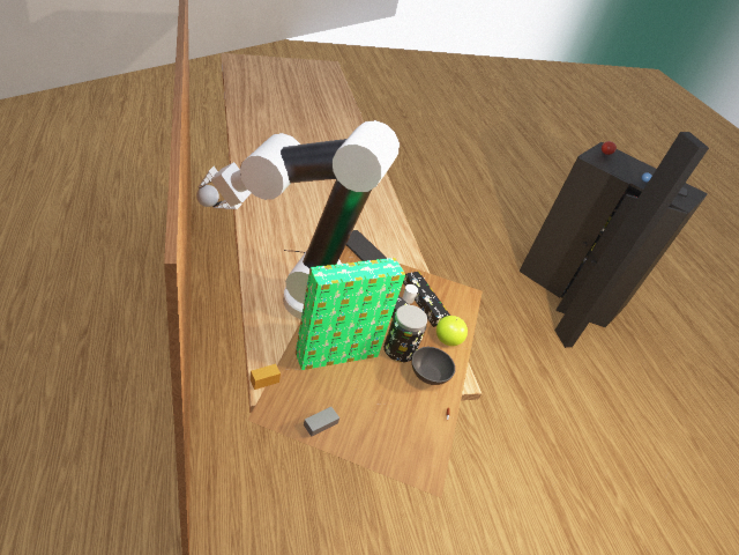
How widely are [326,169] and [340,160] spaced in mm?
50

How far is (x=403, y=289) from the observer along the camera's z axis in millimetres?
1658

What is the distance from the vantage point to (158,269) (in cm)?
278.3

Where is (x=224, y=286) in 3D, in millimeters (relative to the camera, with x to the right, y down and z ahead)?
(-731, 42, 2795)

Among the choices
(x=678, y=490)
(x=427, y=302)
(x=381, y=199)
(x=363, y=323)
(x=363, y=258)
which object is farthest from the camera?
(x=678, y=490)

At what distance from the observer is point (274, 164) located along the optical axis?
1206mm

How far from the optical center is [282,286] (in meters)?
1.57

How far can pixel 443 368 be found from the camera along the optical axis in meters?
1.45

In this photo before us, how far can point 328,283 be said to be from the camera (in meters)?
1.19

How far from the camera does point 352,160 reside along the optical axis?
1159 mm

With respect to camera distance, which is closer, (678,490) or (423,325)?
(423,325)

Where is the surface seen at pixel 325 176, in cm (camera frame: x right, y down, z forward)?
(-9.7, -22.0, 122.2)

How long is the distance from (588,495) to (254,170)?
1.95m

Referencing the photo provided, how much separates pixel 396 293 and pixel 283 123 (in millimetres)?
1222

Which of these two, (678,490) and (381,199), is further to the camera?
(678,490)

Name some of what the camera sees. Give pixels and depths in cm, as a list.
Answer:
- box (346,311): 127.4 cm
- bowl (433,365): 146.2 cm
- block (265,376): 128.9 cm
- phone (364,248): 175.0 cm

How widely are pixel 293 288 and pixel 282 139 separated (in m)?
0.38

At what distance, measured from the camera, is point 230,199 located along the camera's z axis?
136.4 cm
